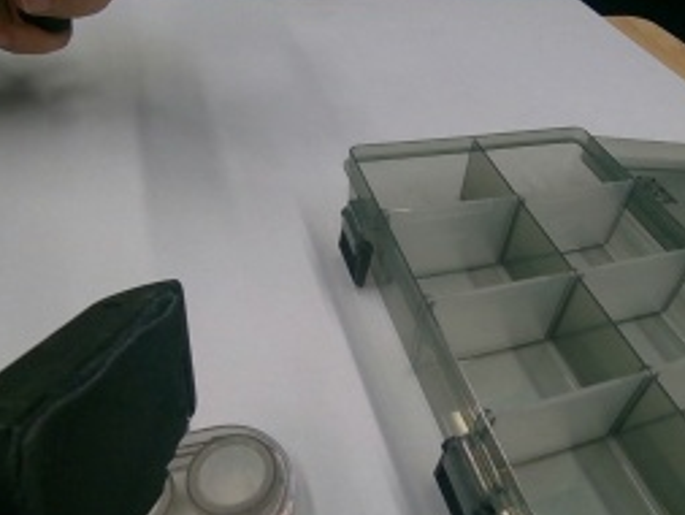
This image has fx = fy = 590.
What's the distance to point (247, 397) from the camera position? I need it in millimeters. about 223mm
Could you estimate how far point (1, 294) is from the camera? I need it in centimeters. about 26cm
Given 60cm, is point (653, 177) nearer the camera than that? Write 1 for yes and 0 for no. 1
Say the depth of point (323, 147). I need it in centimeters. about 35cm
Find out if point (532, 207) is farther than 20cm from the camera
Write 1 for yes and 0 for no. 1
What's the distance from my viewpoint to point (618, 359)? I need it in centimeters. about 20cm
